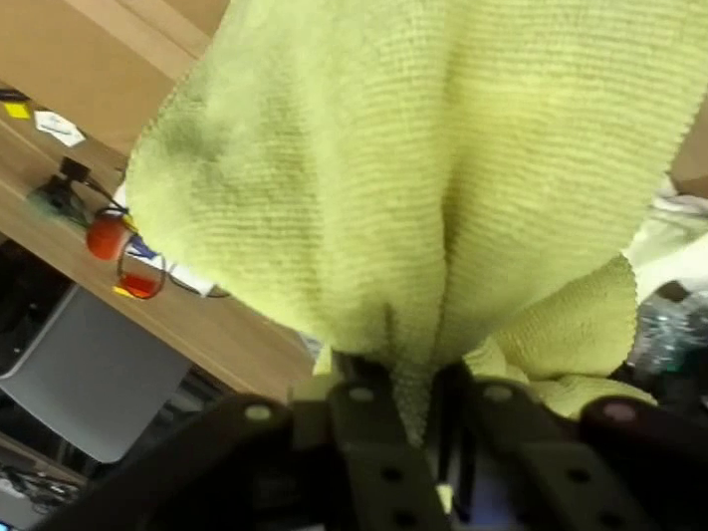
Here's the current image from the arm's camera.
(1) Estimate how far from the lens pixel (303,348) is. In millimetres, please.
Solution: About 1558 mm from the camera.
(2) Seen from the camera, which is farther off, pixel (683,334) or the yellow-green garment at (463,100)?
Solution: The farther one is pixel (683,334).
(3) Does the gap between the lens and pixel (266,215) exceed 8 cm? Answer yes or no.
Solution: Yes
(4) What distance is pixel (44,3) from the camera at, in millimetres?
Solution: About 571 mm.
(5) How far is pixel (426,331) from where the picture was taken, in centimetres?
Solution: It's about 14.5 cm away.
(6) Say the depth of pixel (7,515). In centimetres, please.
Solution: That's 321.6 cm.
